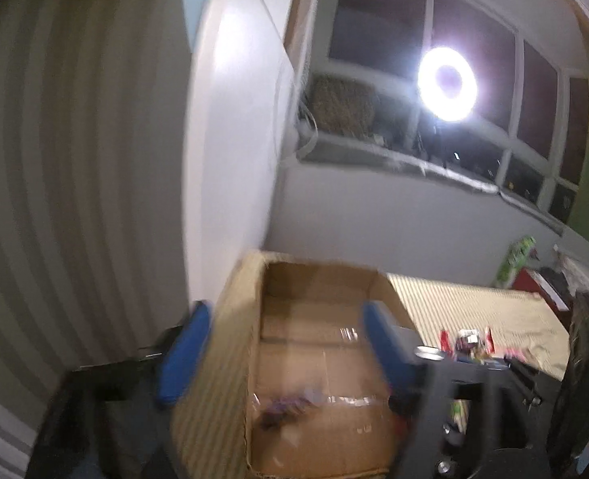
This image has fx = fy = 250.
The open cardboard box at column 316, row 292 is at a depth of 13 inches.
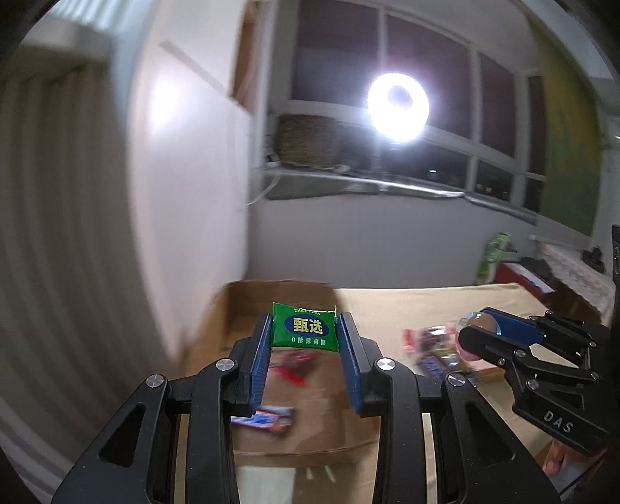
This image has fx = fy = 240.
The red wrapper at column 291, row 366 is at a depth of 10 inches.
